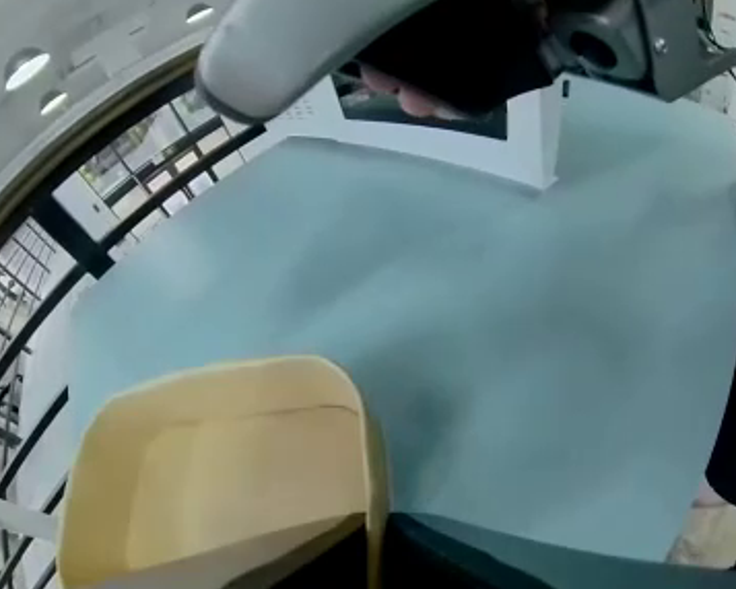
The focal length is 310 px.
Prompt: How far does the camera sit from the spot at pixel (184, 472)?
(A) 5 in
(B) 3 in
Response: A

Prompt: How far does the camera sit from the spot at pixel (652, 392)?
(A) 6 in
(B) 11 in
Response: A

Prompt: Is distance camera to the spot at pixel (390, 132) smaller than 20 in?
(A) No
(B) Yes
Response: B

